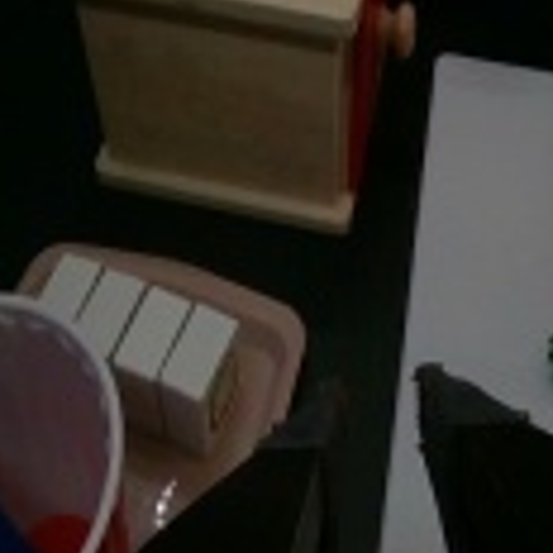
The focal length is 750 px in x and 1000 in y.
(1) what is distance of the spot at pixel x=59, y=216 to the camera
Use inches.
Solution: 16.7 inches.
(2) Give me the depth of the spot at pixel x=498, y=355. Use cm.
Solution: 36.4 centimeters.
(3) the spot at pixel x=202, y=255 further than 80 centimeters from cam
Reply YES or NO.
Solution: NO.
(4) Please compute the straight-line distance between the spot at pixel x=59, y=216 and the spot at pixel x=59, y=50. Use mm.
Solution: 112 millimeters.
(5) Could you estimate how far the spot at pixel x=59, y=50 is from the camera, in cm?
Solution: 49.6 centimeters.
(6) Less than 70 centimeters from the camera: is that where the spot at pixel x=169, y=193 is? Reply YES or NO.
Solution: YES.
